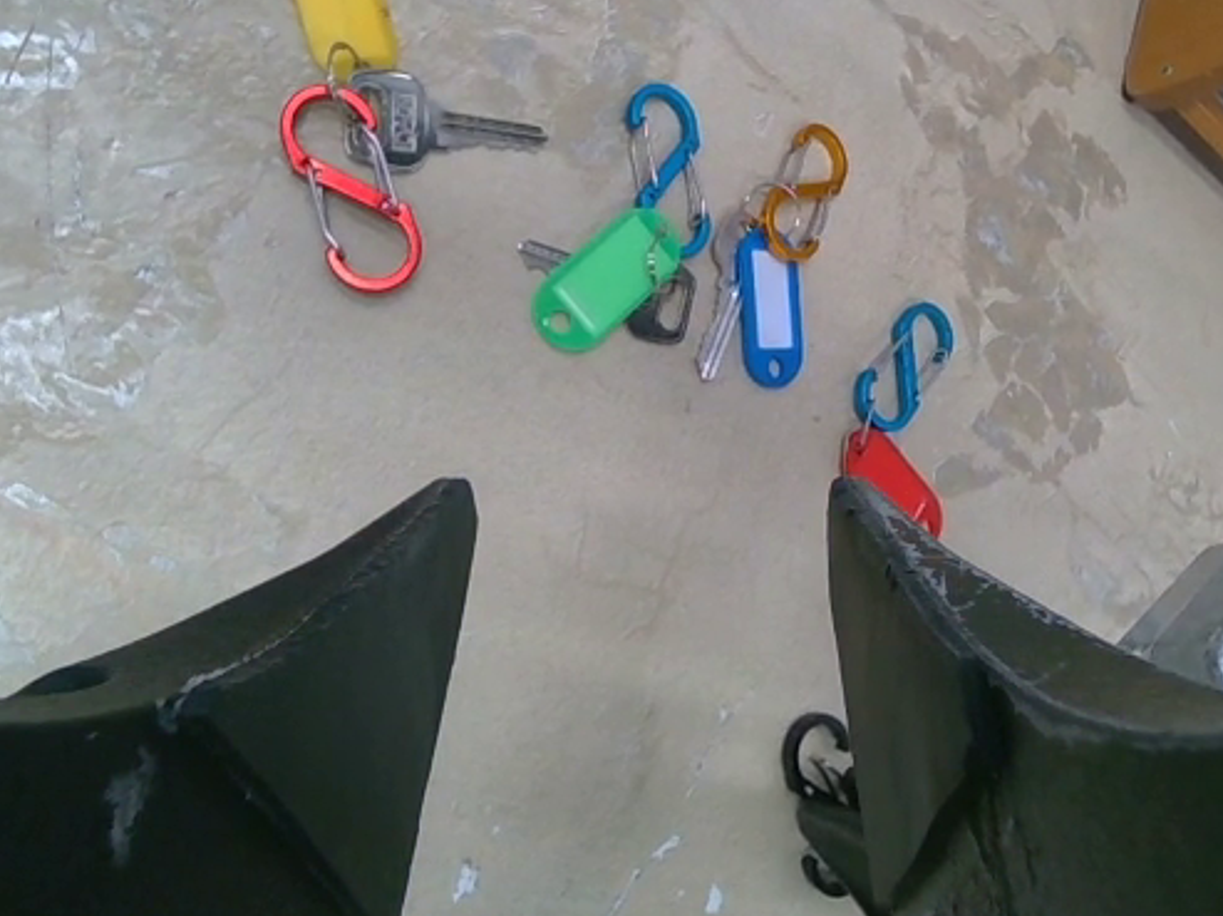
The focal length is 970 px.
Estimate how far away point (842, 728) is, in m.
0.287
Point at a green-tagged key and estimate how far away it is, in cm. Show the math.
Location: (609, 276)
Edge pixels: (543, 337), (669, 225)
Span in the image = √((669 − 543)² + (337 − 225)²) = 169 px
Real span ≈ 4.8 cm
Depth = focal length × real span ÷ span in the image = 970 × 4.8 ÷ 169 = 27.6 cm
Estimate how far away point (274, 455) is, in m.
0.217
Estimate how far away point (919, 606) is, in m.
0.093
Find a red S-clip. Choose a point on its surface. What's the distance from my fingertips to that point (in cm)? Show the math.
Where the fingertips would meet: pixel (648, 503), depth ≈ 14.8 cm
Red S-clip: pixel (323, 177), depth ≈ 22.6 cm
Ahead = object depth − fingertip depth = 22.6 − 14.8 = 7.8 cm
Right of the fingertips ≈ -8.1 cm
Down from the fingertips ≈ -6.3 cm
Straight-line distance = √(ahead² + right² + down²) = √(7.8² + (-8.1)² + (-6.3)²) = 12.9 cm
